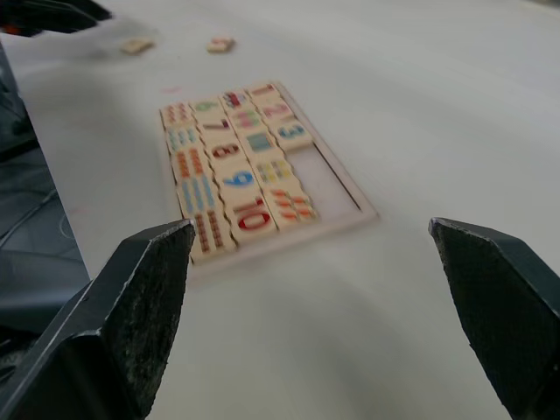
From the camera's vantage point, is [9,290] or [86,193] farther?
[9,290]

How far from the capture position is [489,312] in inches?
2.94

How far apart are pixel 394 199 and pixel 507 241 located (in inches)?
6.24

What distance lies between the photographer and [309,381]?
0.515 feet

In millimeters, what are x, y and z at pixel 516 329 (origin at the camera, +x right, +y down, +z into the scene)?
(47, 24, 66)

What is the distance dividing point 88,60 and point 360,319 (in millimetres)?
442

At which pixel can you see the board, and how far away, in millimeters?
(240, 166), 258 millimeters

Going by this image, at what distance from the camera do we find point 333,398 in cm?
15.1

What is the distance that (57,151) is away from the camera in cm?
29.4

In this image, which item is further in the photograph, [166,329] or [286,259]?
[286,259]

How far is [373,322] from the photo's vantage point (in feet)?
0.568

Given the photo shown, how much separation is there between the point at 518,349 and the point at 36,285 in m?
0.453

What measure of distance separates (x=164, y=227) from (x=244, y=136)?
205mm

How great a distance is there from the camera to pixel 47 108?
0.347m

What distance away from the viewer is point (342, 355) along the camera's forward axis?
0.164m

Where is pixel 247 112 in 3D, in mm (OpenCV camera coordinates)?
(-29, -87, 309)

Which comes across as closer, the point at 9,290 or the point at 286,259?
the point at 286,259

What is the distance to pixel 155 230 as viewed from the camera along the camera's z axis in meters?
0.087
